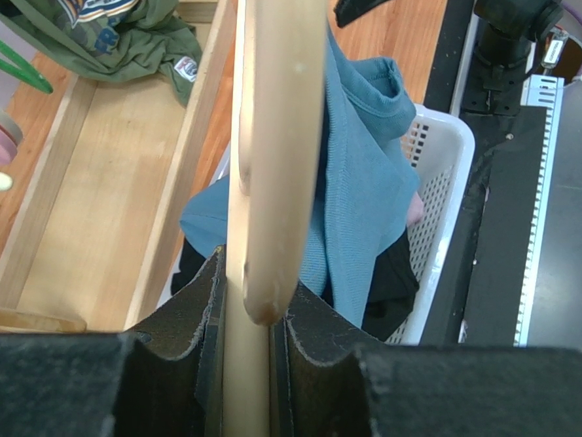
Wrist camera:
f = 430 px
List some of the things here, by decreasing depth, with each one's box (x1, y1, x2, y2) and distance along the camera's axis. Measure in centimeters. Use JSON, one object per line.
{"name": "white plastic basket", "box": [214, 105, 475, 345], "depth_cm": 49.4}
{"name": "black cloth garment", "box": [171, 230, 419, 341], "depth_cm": 40.5}

